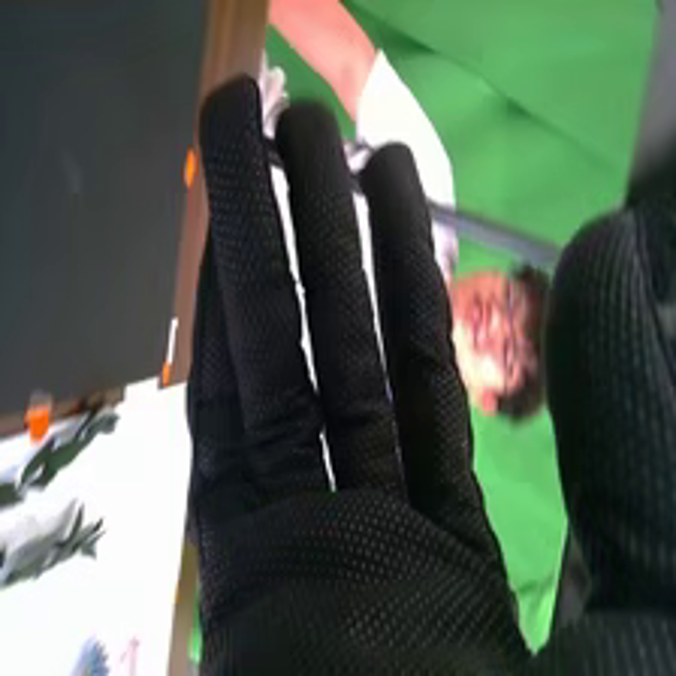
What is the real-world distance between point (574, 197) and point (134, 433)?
139.7cm

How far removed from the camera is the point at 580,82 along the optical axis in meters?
1.217

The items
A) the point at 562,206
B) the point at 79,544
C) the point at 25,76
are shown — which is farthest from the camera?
the point at 562,206

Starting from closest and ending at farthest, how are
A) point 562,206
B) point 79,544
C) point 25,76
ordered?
point 25,76, point 79,544, point 562,206

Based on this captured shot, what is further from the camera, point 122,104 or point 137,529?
point 137,529

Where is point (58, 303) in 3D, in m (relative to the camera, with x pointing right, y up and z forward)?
(-0.176, 0.011, 0.211)

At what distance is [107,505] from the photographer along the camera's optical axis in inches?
10.96

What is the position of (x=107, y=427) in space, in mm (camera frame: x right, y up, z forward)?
(-184, -40, 266)

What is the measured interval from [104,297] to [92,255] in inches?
0.86

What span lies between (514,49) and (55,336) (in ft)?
4.690

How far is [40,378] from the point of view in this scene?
20.6cm

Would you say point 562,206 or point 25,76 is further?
point 562,206

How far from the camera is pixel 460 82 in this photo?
125.2 centimetres

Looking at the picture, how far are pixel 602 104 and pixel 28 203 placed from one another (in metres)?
1.566

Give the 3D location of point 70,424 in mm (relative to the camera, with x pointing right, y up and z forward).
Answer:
(-186, -34, 232)

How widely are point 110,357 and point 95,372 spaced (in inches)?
0.56

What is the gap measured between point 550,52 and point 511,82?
0.501ft

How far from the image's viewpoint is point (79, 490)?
247mm

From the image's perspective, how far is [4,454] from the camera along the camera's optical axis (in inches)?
7.53

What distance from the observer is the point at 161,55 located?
0.859 feet

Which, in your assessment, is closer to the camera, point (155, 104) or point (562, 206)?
point (155, 104)

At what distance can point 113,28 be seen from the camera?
21.7 centimetres

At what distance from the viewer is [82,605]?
267 mm
